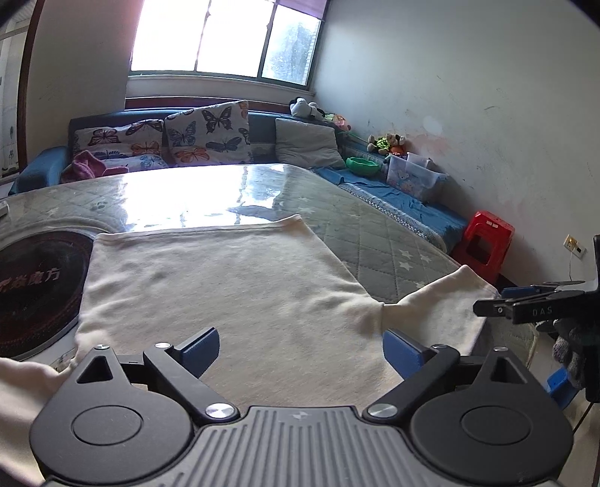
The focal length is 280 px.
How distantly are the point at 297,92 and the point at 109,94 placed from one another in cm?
204.5

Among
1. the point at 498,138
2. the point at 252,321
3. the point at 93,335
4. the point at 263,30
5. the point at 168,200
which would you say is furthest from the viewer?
the point at 263,30

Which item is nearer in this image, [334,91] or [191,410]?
[191,410]

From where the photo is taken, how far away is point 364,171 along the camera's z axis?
6.715ft

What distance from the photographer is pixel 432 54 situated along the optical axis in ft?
5.31

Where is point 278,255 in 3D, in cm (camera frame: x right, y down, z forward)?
(-2.7, -0.9, 32.1)

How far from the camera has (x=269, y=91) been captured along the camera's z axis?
2497 mm

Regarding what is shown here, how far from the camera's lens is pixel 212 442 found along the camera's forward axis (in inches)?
1.90

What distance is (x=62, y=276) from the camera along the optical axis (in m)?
0.22

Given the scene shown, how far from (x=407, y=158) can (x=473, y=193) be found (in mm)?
567

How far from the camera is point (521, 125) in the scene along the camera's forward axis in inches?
50.79

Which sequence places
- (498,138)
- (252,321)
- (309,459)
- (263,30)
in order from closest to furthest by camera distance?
(309,459), (252,321), (498,138), (263,30)

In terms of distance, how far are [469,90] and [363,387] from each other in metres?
2.27

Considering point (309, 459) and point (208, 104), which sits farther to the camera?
point (208, 104)

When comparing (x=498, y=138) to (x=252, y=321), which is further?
(x=498, y=138)

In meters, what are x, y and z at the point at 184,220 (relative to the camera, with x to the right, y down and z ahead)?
(-0.164, -0.061, 0.363)

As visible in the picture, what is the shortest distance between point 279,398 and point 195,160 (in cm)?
170.9

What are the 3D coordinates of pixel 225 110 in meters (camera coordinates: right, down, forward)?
(-0.520, -1.047, 1.651)

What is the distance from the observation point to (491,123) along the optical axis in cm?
146.7

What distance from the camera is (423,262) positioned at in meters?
0.39

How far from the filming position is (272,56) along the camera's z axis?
2.37 m

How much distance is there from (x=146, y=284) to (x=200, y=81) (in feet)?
8.53

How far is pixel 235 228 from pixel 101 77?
185.5cm
